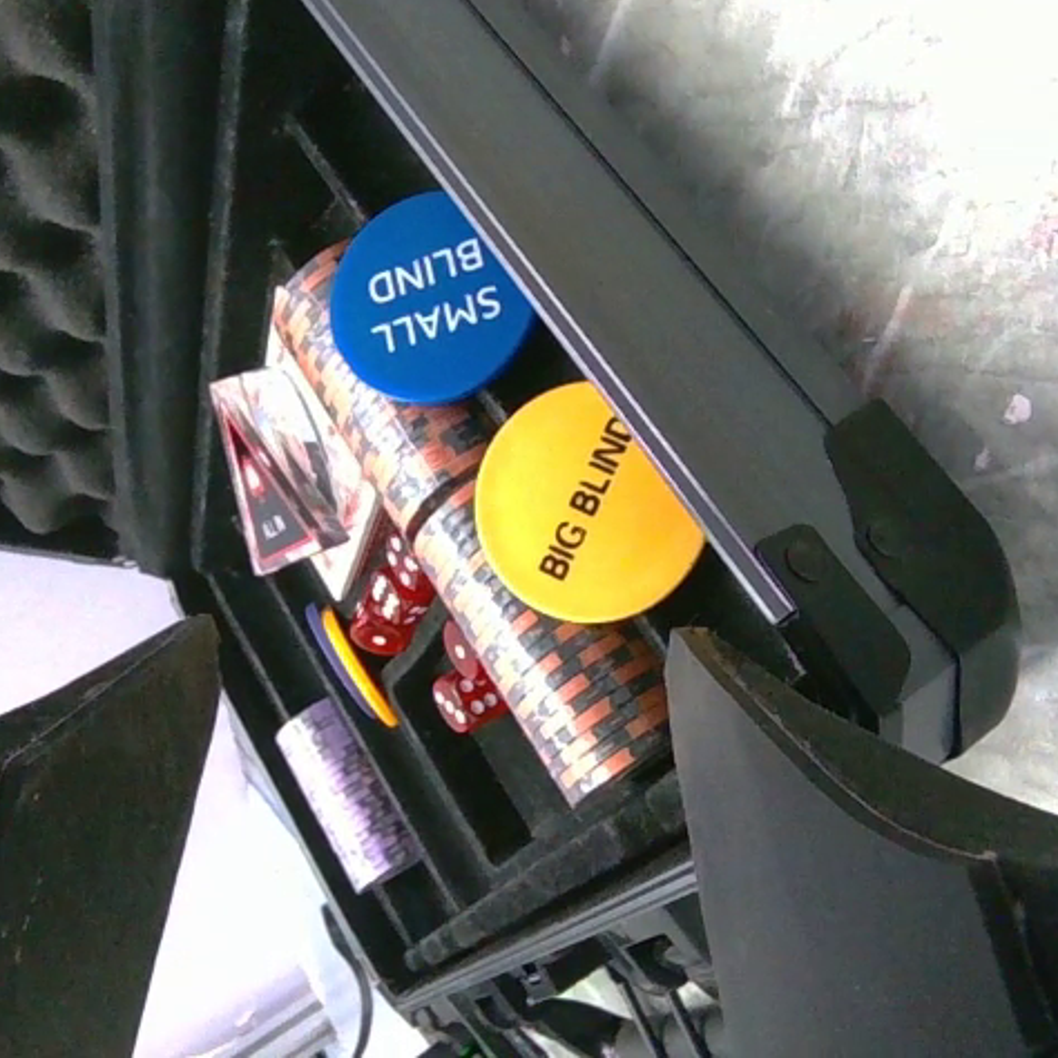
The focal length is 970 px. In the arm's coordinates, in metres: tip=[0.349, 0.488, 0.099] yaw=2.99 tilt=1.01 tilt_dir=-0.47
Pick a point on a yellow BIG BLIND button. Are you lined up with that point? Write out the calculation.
Yellow BIG BLIND button: pixel (588, 527)
Where the gripper would land if lowered vertically: (789, 488)
Gap right in the image ~ -0.022 m
Gap up in the image ~ -0.009 m
Image right, in the arm's axes = (cos(yaw), sin(yaw)) = (cos(2.99), sin(2.99)) = (-0.989, 0.151)
Image up, in the arm's axes = (-sin(yaw), cos(yaw)) = (-0.151, -0.989)
Move = gap right * image right + gap up * image up = -0.022 * (-0.989, 0.151) + (-0.009) * (-0.151, -0.989) = (0.023, 0.006) m
New position = tip + move = (0.349, 0.488) + (0.023, 0.006) = (0.372, 0.494) m
Distance to move = sqrt(0.023**2 + 0.006**2) = 0.024 m
Lined up (within 0.02 m)? 0.024 >= 0.02, so no
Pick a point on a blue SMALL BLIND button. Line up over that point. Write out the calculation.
Blue SMALL BLIND button: pixel (429, 311)
Where the gripper would land if lowered vertically: (789, 488)
Gap right in the image ~ -0.076 m
Gap up in the image ~ 0.018 m
Image right, in the arm's axes = (cos(yaw), sin(yaw)) = (cos(2.99), sin(2.99)) = (-0.989, 0.151)
Image up, in the arm's axes = (-sin(yaw), cos(yaw)) = (-0.151, -0.989)
Move = gap right * image right + gap up * image up = -0.076 * (-0.989, 0.151) + 0.018 * (-0.151, -0.989) = (0.072, -0.029) m
New position = tip + move = (0.349, 0.488) + (0.072, -0.029) = (0.421, 0.459) m
Distance to move = sqrt(0.072**2 + (-0.029)**2) = 0.078 m
Lined up before moving (within 0.02 m)? 0.078 >= 0.02, so no
